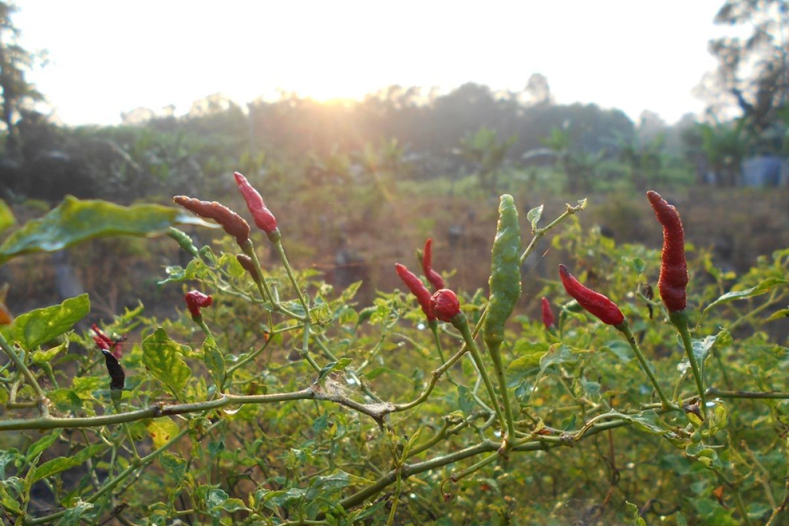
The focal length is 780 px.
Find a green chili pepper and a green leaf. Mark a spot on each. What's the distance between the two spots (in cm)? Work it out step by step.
Green chili pepper: at (503, 273), depth: about 20.3 cm
Green leaf: at (48, 321), depth: about 23.0 cm
Gap across the image: about 13.1 cm
Depth gap = 23.0 - 20.3 = 2.7 cm
Total distance = sqrt(gap across the image^2 + depth gap^2) = sqrt(13.1^2 + 2.7^2) = 13.4 cm
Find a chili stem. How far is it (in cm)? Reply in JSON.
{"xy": [480, 367], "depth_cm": 21.8}
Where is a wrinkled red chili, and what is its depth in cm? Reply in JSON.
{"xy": [671, 255], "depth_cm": 24.7}
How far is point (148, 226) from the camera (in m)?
0.142
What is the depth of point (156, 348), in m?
0.235
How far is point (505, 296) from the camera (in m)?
0.207
